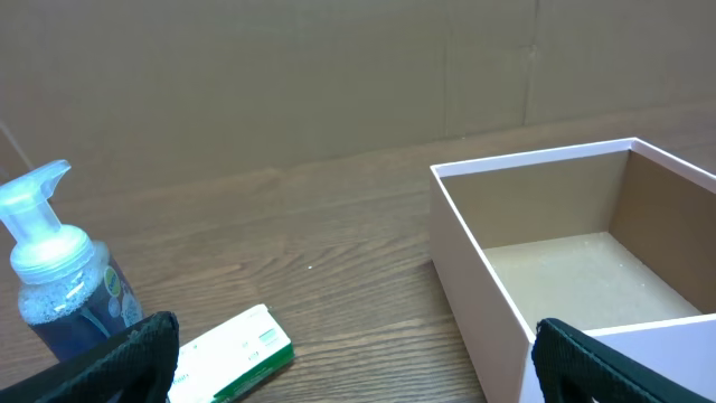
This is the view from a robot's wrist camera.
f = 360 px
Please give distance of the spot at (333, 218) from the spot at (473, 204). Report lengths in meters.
Close to 0.178 m.
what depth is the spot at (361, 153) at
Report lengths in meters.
I'd say 0.619 m.
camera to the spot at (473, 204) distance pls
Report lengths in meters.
The camera is 0.347 m from the spot at (473, 204).
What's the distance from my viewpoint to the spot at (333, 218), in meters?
0.454 m from the camera.
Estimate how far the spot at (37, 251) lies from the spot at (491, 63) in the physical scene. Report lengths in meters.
About 0.598 m.
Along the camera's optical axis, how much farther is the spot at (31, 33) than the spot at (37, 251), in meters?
Around 0.249 m, I think.
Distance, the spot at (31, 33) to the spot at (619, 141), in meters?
~0.696 m
